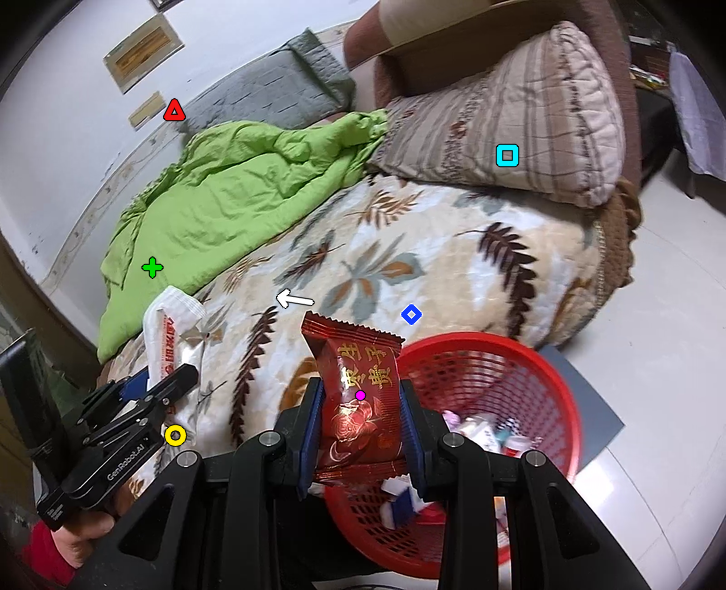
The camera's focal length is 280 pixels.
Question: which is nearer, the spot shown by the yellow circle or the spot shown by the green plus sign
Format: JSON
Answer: {"value": "spot shown by the yellow circle"}

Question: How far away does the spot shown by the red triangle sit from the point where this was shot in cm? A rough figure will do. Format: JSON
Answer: {"value_cm": 70}

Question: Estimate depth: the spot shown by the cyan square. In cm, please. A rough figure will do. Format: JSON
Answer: {"value_cm": 30}

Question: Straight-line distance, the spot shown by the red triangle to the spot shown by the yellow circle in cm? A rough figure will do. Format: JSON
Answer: {"value_cm": 116}

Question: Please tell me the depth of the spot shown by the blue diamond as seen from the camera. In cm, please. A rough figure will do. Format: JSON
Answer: {"value_cm": 30}

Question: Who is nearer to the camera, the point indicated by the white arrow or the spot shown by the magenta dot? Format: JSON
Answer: {"value": "spot shown by the magenta dot"}

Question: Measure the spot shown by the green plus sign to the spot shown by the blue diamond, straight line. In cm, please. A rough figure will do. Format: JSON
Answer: {"value_cm": 84}

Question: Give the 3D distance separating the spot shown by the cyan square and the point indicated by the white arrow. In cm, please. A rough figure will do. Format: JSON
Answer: {"value_cm": 42}

